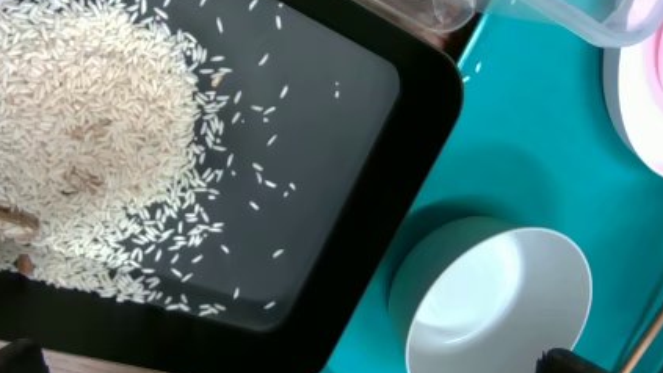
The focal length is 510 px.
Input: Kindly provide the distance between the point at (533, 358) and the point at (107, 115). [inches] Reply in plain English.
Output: In the real scene, the point at (533, 358) and the point at (107, 115) are separated by 11.2 inches, point to point.
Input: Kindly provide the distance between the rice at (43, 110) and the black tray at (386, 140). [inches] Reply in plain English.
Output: In the real scene, the rice at (43, 110) and the black tray at (386, 140) are separated by 6.6 inches, point to point.
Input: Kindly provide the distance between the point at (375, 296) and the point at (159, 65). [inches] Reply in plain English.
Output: In the real scene, the point at (375, 296) and the point at (159, 65) are separated by 7.3 inches, point to point.
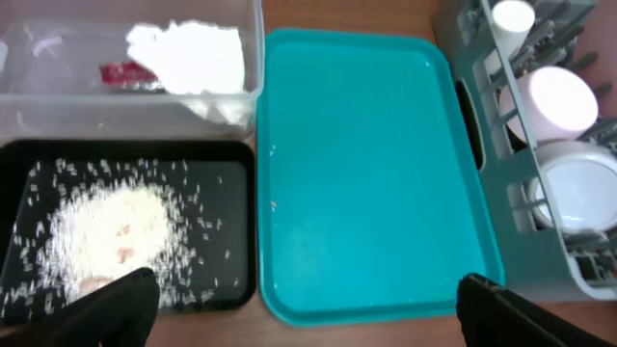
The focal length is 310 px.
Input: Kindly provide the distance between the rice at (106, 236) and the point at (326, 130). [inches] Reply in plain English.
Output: In the real scene, the rice at (106, 236) and the point at (326, 130) are separated by 11.7 inches, point to point.
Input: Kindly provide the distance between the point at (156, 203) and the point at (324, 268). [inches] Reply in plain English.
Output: In the real scene, the point at (156, 203) and the point at (324, 268) are separated by 8.4 inches, point to point.
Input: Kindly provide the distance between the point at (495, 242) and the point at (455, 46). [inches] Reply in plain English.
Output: In the real scene, the point at (495, 242) and the point at (455, 46) are separated by 12.0 inches, point to point.
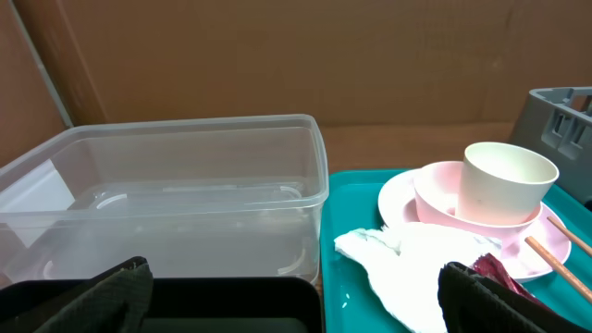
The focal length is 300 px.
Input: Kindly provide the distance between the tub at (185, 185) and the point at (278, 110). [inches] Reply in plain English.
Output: In the real scene, the tub at (185, 185) and the point at (278, 110) are separated by 10.4 inches, point to point.
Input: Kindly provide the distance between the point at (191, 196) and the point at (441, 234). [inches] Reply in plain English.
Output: In the real scene, the point at (191, 196) and the point at (441, 234) are separated by 12.4 inches, point to point.
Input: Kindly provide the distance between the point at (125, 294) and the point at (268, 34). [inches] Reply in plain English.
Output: In the real scene, the point at (125, 294) and the point at (268, 34) are separated by 21.0 inches, point to point.
